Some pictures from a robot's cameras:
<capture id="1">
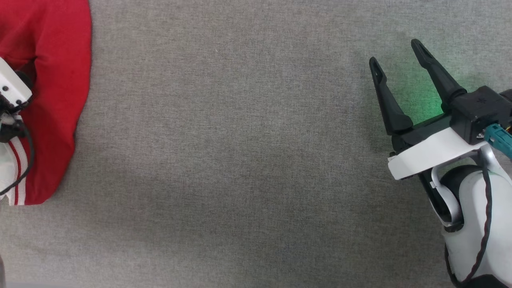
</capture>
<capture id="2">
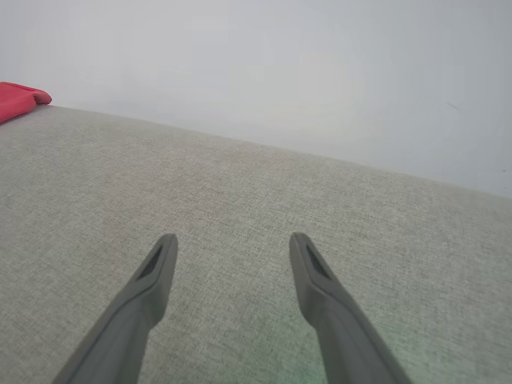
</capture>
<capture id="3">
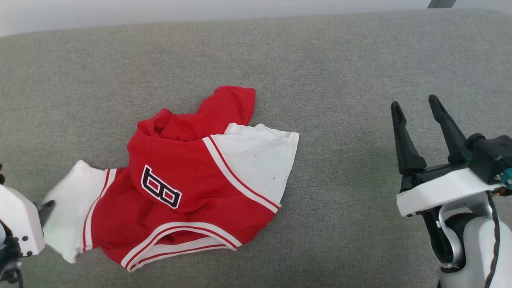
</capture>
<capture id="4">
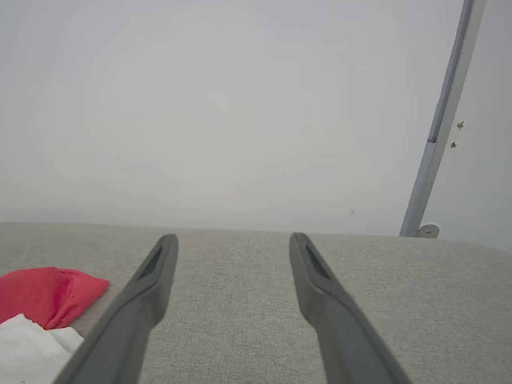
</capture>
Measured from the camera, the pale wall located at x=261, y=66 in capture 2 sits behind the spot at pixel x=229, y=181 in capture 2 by 17.4 cm.
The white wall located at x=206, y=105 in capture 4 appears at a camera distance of 50.8 cm.
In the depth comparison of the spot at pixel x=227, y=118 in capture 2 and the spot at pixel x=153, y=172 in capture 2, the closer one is the spot at pixel x=153, y=172 in capture 2.
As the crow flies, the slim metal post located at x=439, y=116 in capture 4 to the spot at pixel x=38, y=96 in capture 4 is 77.5 cm.
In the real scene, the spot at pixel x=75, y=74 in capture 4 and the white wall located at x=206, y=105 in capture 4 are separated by 25.1 cm, point to point.
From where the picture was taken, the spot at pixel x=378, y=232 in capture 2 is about 19.1 cm away.
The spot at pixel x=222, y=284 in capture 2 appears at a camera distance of 14.9 cm.
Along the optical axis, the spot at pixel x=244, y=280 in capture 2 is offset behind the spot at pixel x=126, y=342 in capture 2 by 8.7 cm.
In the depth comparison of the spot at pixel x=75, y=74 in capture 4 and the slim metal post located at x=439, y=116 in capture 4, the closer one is the spot at pixel x=75, y=74 in capture 4.
